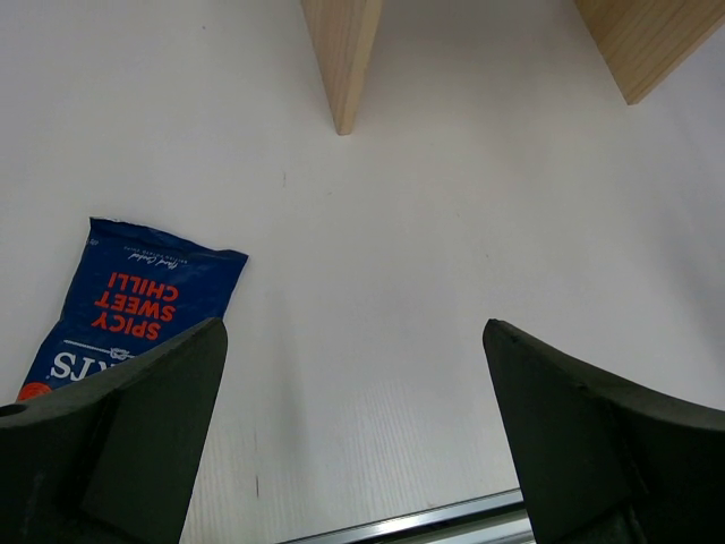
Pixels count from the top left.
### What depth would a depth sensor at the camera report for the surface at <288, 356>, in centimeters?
approx. 38.3cm

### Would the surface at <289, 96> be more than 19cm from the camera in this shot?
yep

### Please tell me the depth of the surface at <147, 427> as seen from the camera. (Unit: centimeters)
approx. 9.4cm

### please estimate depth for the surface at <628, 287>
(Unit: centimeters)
approx. 46.6cm

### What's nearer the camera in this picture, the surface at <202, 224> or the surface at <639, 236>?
the surface at <202, 224>

